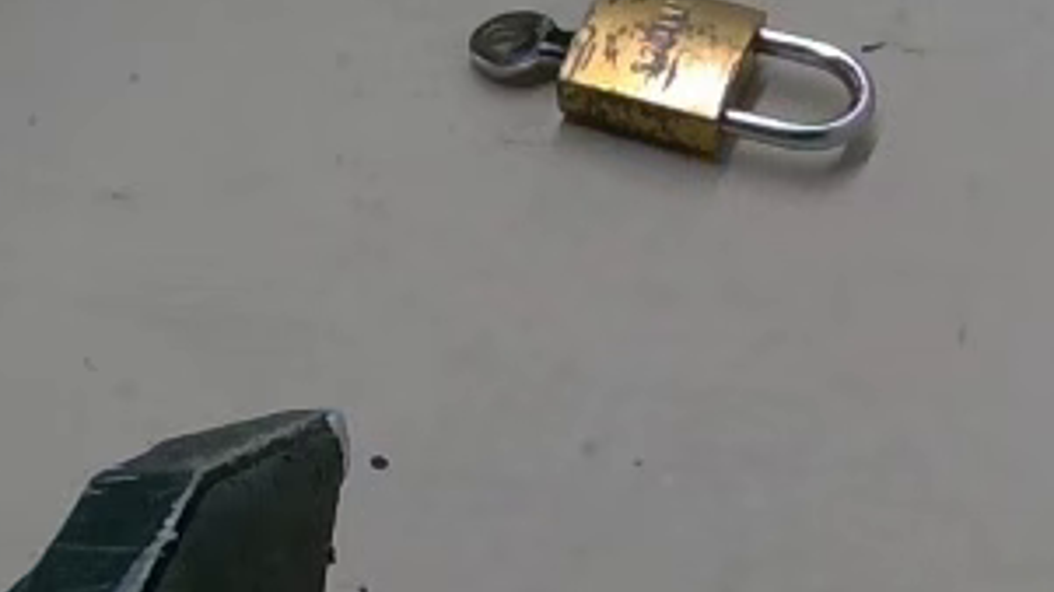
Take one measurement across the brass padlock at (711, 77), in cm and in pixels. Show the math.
Real span: about 5.7 cm
Endpoints: (495, 17), (870, 121)
Span in the image = sqrt((870 - 495)^2 + (121 - 17)^2) = 389 px
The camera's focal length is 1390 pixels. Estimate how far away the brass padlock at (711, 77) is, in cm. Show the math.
Depth = focal length * real span / span in the image = 1390 * 5.7 / 389 = 20.4 cm
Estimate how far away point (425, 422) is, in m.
0.164
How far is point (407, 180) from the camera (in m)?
0.187
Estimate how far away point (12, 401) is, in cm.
16.7
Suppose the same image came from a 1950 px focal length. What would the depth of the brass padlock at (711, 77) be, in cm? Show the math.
Depth = focal length * real span / span in the image = 1950 * 5.7 / 389 = 28.6 cm
